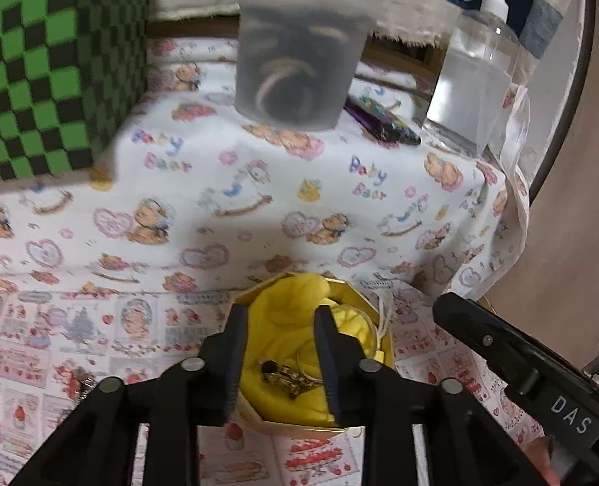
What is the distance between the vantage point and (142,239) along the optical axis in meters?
0.167

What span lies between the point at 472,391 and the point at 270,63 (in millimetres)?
328

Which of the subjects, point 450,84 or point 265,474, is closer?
point 265,474

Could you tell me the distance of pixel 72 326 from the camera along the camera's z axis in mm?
169

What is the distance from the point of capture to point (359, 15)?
118 millimetres

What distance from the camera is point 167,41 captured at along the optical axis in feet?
0.548

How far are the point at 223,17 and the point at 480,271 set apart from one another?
16.73 inches

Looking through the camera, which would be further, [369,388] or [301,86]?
[301,86]

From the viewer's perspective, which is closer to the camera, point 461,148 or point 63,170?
point 63,170

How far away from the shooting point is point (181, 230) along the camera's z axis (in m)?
0.173

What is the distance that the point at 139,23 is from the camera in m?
0.125

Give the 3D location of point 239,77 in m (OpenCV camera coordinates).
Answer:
(-0.038, -0.110, 0.157)

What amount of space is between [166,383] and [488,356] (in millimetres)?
135

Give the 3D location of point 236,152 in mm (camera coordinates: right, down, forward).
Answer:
(-35, -51, 149)

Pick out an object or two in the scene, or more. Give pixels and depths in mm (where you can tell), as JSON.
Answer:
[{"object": "jewelry", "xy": [287, 375], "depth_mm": 176}, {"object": "printed cloth", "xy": [52, 345], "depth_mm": 149}, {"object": "plastic tub", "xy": [297, 70], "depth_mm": 140}, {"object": "green checked box", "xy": [21, 88]}]

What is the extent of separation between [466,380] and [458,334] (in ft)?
0.530

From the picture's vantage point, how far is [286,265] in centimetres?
23.2

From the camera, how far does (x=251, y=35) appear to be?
5.15 inches
